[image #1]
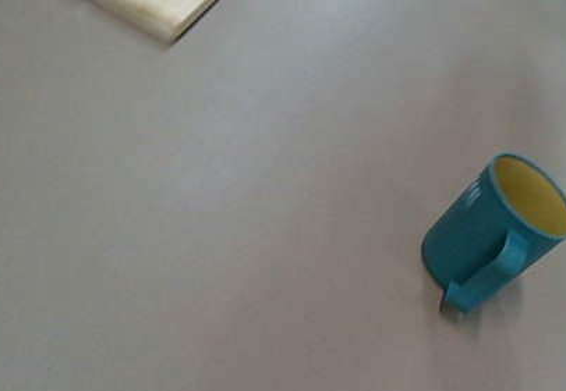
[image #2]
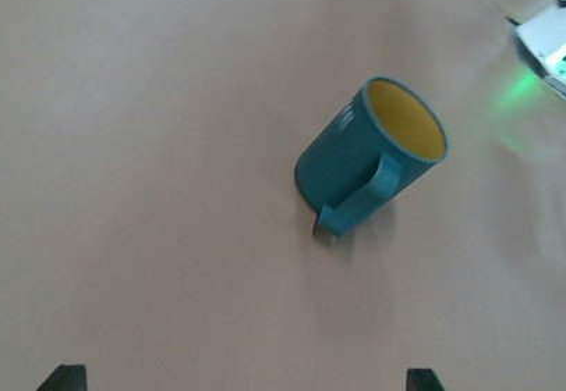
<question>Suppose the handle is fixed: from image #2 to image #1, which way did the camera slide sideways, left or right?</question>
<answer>Left</answer>
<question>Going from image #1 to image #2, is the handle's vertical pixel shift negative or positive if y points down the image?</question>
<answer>Negative</answer>
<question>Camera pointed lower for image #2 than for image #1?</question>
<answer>Yes</answer>
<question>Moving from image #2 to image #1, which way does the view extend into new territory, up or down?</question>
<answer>Up</answer>
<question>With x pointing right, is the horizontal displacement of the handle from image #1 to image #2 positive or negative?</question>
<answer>Negative</answer>
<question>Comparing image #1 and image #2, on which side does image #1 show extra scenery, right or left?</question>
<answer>Left</answer>
